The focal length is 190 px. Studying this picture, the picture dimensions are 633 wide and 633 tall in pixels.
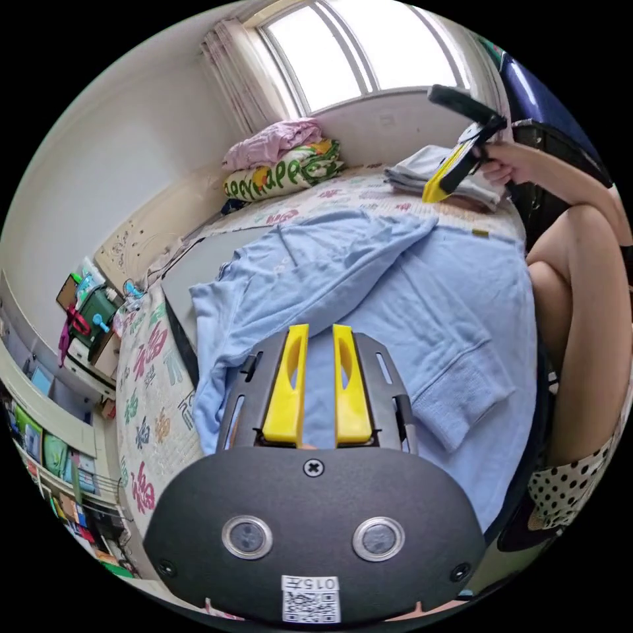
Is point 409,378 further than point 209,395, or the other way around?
point 209,395

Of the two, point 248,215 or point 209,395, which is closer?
point 209,395

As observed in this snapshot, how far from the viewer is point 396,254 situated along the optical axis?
0.290 m

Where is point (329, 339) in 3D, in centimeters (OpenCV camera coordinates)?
(1.2, 2.4, 25.4)

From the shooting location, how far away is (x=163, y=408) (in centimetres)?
29.5

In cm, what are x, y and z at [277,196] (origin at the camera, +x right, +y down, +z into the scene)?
(-33.4, -97.7, 121.8)

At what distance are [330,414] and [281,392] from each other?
5.58 inches

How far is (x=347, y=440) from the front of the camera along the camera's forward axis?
0.060 meters

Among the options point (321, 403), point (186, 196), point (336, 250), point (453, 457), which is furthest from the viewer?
point (186, 196)

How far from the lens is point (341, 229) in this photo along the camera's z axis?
43.5 cm

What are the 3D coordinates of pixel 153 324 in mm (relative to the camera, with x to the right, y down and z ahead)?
(-698, 6, 591)

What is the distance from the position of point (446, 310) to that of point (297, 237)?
16.25 inches

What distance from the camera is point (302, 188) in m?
1.093

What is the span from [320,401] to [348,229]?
0.397 meters

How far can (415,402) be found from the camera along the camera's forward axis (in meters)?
0.171

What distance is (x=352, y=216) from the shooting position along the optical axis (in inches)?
18.45

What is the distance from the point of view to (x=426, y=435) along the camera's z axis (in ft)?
0.486

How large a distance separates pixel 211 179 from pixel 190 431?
7.743 ft

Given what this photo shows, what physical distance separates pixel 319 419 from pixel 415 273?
259mm

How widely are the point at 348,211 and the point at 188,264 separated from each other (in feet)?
2.877

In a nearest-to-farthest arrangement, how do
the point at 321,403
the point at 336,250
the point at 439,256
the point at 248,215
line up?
the point at 321,403, the point at 439,256, the point at 336,250, the point at 248,215

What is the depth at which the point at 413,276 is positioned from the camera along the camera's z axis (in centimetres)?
27.3

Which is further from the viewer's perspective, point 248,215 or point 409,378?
point 248,215
